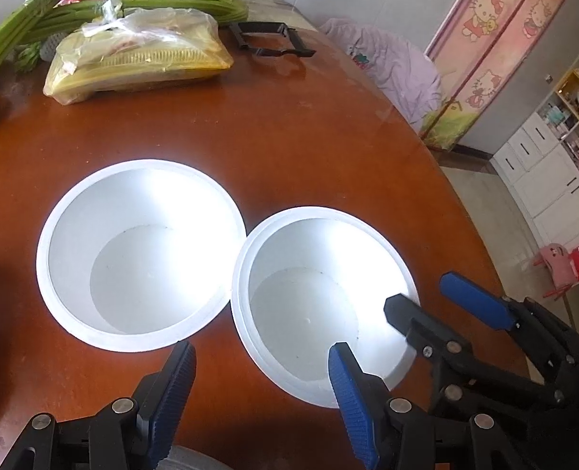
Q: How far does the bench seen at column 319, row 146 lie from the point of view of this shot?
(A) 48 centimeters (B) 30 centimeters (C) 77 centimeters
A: B
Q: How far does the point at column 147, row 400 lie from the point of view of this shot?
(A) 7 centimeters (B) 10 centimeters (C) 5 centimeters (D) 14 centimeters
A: A
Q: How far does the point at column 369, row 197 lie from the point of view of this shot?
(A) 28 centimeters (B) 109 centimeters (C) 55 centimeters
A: A
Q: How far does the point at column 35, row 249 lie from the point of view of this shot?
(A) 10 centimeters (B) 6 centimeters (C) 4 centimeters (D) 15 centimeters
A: D
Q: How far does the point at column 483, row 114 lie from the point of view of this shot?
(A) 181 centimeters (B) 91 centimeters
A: A
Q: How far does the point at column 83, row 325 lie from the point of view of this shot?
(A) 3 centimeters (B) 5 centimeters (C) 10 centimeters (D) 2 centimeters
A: C
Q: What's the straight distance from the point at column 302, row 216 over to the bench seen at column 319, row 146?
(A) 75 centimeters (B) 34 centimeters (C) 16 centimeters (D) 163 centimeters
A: C
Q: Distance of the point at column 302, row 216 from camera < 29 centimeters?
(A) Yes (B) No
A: A
